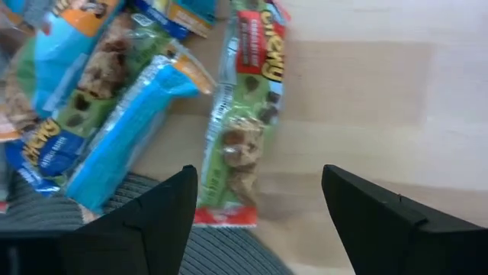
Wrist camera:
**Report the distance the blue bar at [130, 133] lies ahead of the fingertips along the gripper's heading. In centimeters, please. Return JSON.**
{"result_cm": 2.9}

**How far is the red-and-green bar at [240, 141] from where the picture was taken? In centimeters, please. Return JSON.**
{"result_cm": 13.0}

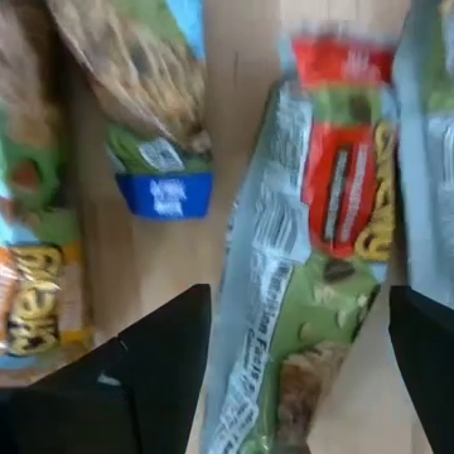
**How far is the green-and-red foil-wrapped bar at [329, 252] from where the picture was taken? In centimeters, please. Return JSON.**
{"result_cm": 9.4}

